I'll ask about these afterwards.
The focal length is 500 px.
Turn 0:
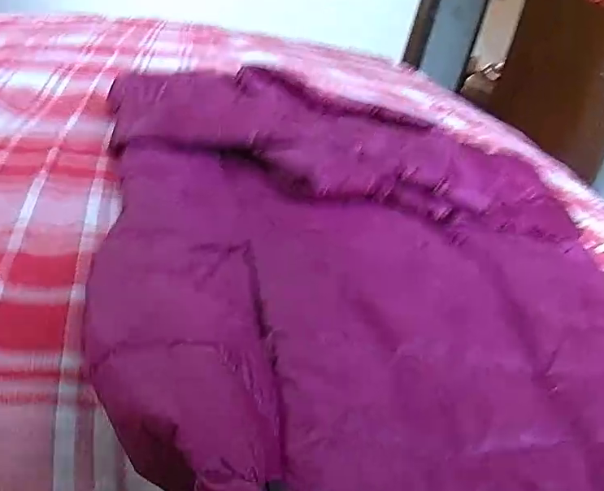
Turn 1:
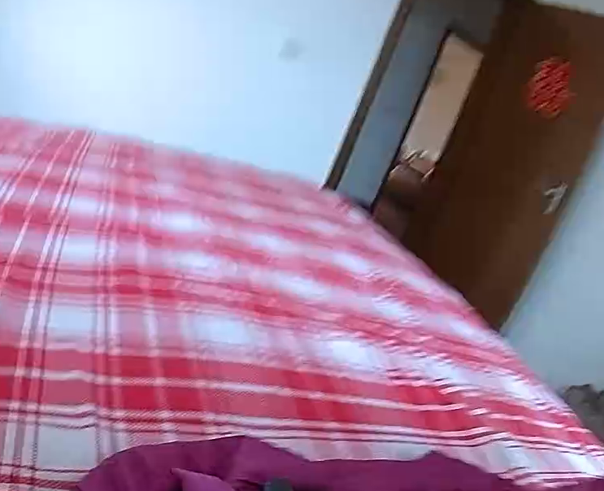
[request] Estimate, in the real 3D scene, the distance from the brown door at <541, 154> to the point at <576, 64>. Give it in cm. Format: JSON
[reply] {"answer_cm": 45.1}
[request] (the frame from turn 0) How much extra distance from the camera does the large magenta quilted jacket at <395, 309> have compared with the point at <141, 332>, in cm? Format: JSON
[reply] {"answer_cm": 8.4}
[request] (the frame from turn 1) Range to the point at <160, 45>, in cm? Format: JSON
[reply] {"answer_cm": 172.7}
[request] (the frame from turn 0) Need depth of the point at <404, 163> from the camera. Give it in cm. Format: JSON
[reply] {"answer_cm": 36.1}
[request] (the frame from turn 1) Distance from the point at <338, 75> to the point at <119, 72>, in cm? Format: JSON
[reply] {"answer_cm": 88.0}
